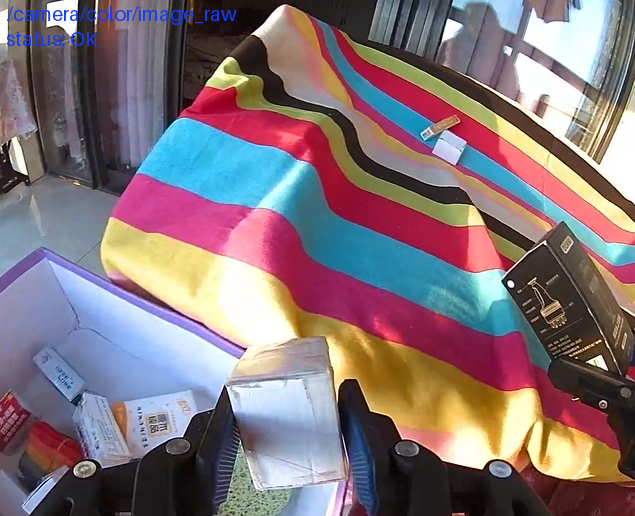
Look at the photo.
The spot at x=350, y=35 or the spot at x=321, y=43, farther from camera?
The spot at x=350, y=35.

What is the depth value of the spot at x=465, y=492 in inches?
2.3 inches.

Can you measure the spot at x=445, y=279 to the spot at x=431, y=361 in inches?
3.4 inches.

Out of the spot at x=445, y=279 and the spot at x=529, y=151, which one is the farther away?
The spot at x=529, y=151.

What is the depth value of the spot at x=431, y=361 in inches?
6.6 inches.

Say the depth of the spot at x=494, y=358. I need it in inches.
7.2 inches.

